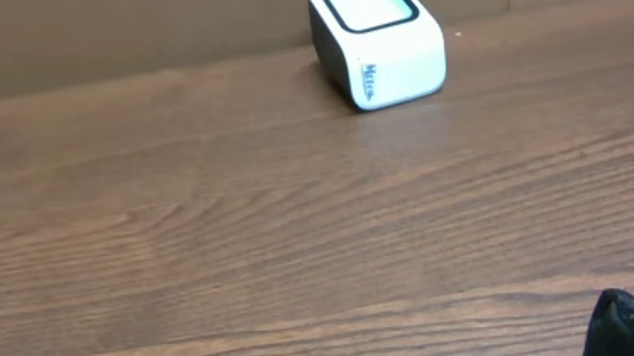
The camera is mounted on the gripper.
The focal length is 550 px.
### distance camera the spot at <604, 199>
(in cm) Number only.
36.5

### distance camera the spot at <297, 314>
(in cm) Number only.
31.0

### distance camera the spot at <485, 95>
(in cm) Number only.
48.3

